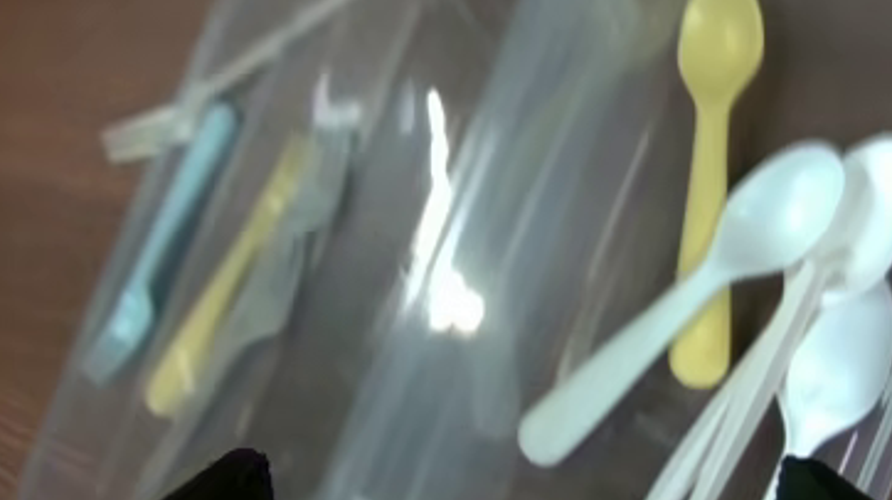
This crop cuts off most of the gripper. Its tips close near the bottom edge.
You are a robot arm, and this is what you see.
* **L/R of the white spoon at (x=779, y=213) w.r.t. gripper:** right
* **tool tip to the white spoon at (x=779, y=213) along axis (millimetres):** 179
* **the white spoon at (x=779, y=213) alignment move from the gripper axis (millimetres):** 88 to the right / 48 down
